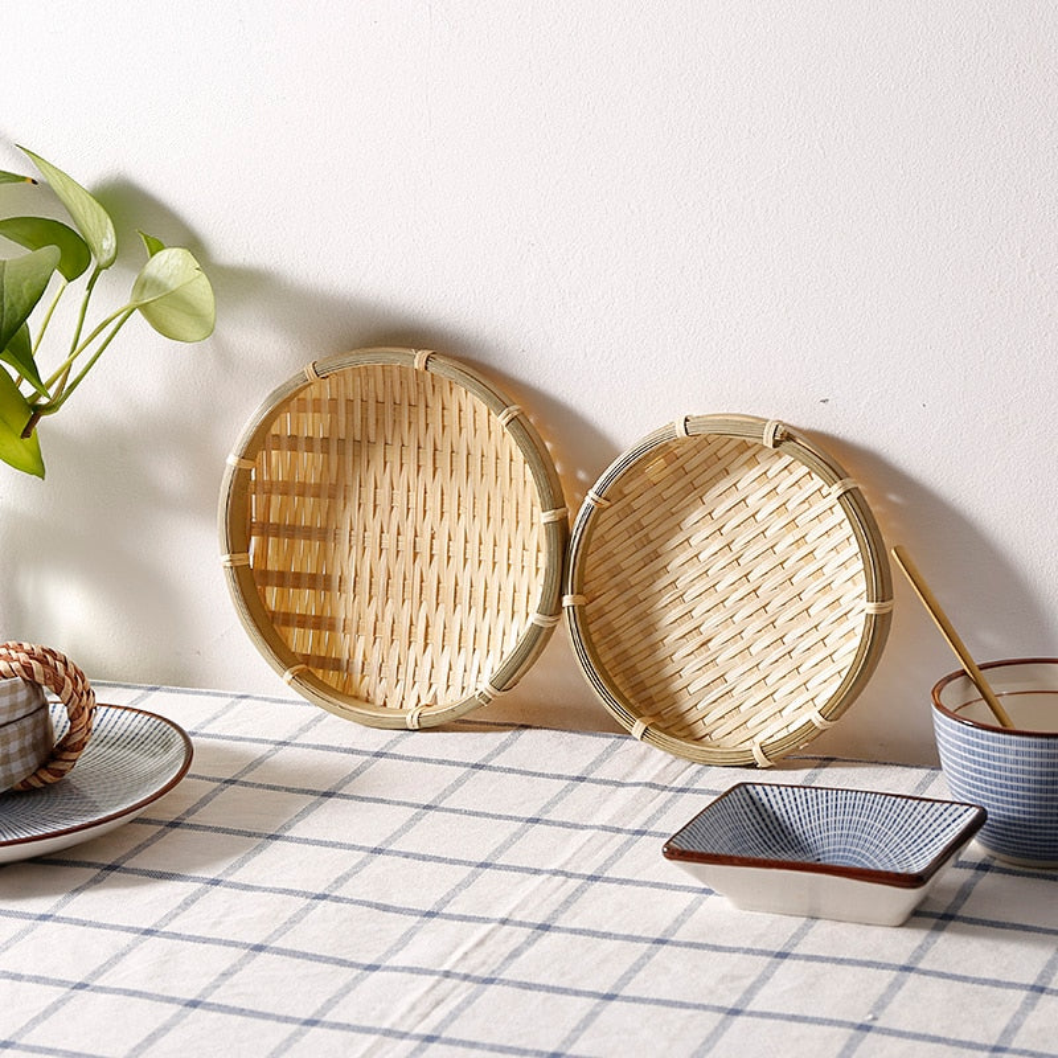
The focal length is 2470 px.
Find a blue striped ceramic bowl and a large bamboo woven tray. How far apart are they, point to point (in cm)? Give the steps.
Blue striped ceramic bowl: pixel (824, 849), depth: about 89.7 cm
Large bamboo woven tray: pixel (393, 536), depth: about 105.4 cm
Difference across the image: about 20.1 cm
Depth difference = 105.4 - 89.7 = 15.7 cm
Distance = sqrt(difference across the image^2 + depth difference^2) = sqrt(20.1^2 + 15.7^2) = 25.5 cm
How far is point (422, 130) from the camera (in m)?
1.01
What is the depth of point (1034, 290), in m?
0.93
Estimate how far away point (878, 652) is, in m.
0.97
